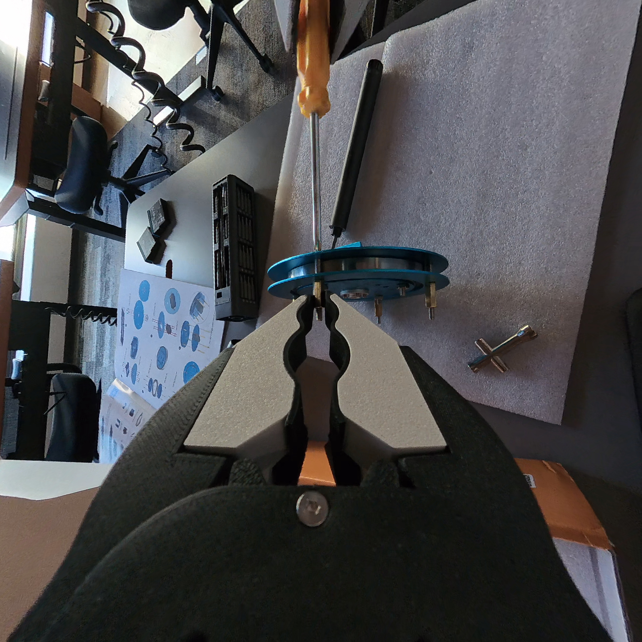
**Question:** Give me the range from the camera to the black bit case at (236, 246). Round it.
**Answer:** Approx. 31 cm.

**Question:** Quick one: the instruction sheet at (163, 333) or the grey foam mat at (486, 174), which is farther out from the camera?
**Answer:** The instruction sheet.

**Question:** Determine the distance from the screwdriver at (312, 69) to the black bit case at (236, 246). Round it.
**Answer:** Approx. 20 cm.

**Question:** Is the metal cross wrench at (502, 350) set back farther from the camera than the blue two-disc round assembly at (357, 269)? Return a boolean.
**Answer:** True

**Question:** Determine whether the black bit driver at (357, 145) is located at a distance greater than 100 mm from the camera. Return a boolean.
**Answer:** True

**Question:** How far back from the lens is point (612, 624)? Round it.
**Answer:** Approx. 10 cm.

